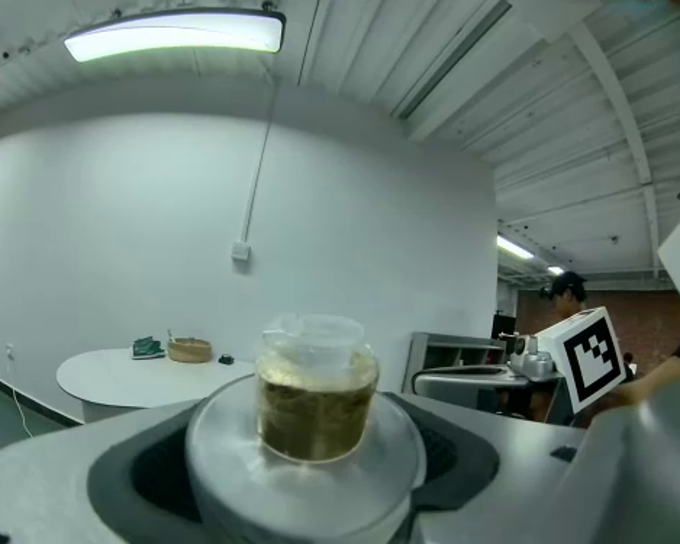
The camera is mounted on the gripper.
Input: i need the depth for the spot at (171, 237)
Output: 95.8 centimeters
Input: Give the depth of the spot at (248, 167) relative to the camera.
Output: 113.9 centimeters
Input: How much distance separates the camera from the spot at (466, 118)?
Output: 145.4 centimeters
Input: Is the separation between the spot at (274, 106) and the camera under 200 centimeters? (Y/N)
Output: Y
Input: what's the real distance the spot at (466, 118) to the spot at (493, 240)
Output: 100.6 centimeters
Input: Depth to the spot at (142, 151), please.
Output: 92.0 centimeters
